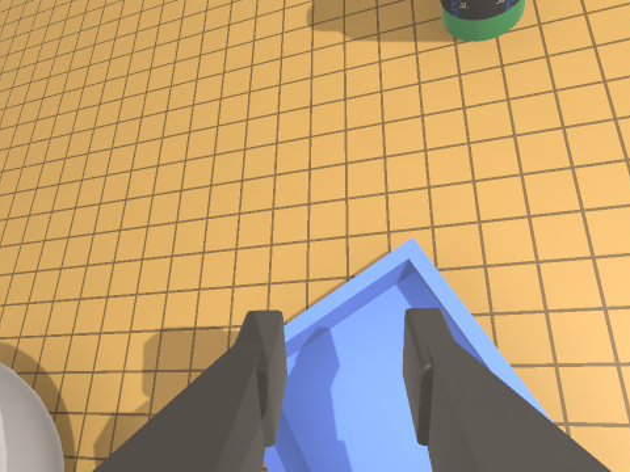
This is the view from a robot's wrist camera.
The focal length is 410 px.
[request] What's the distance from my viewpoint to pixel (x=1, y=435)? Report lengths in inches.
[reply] 6.7 inches
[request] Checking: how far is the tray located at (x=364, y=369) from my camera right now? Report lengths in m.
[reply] 0.184 meters
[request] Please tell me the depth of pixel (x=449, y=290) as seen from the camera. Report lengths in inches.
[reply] 6.3 inches
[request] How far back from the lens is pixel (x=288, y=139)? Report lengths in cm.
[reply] 24.7 centimeters
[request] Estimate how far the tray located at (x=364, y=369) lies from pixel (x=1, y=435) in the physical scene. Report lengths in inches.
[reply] 5.9 inches
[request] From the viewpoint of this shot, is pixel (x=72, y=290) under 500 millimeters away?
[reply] Yep
